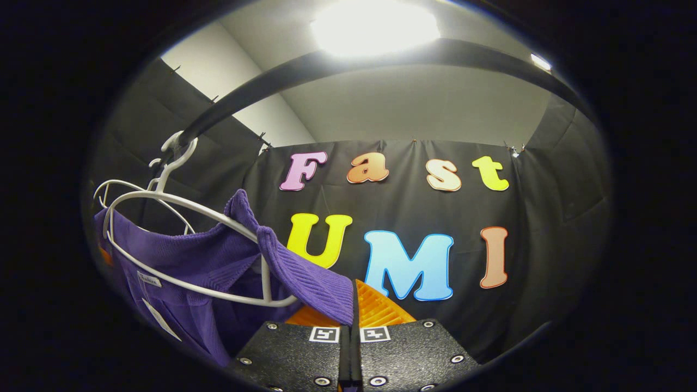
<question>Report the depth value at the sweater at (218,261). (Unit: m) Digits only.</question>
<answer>0.132</answer>
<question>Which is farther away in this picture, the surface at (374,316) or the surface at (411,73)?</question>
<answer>surface at (411,73)</answer>
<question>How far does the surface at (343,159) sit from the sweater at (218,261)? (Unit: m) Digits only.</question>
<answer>0.971</answer>
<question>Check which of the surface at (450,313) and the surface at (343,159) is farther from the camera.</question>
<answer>surface at (343,159)</answer>
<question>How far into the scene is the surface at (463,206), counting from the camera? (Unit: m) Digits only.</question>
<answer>0.660</answer>
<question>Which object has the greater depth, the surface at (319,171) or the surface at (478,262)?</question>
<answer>surface at (319,171)</answer>
